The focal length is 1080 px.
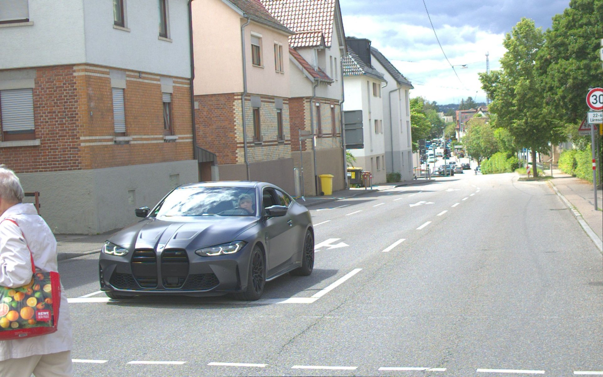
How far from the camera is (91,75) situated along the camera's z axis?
27.3 metres

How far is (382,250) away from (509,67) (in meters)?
59.3

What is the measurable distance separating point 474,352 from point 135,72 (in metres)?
22.2

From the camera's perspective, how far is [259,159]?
4289 centimetres

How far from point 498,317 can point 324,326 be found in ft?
6.05

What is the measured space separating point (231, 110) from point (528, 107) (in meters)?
37.2

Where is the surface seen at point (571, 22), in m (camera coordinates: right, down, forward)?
(11.64, -6.92, 46.14)

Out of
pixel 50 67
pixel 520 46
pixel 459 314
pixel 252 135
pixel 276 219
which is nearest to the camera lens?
pixel 459 314

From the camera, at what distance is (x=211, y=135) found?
4233 cm

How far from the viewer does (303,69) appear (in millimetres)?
55000

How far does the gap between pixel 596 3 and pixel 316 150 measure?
16.6 m

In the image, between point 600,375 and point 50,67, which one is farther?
point 50,67

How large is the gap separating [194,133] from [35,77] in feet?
26.8

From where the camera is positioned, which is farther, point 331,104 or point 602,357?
point 331,104

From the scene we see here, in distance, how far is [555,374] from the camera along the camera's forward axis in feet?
26.3

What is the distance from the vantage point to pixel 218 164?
38.0 metres

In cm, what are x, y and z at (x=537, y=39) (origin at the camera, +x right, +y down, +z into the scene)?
(1661, -1004, 7498)

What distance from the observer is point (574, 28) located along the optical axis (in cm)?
4539

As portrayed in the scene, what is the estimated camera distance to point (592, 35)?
44197 millimetres

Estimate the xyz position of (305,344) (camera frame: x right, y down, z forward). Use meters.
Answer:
(0.05, 1.42, 9.65)

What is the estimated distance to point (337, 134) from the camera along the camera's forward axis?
59617 mm

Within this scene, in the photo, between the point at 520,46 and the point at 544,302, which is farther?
the point at 520,46

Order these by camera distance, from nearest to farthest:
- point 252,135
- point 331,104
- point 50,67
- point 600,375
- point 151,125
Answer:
point 600,375, point 50,67, point 151,125, point 252,135, point 331,104
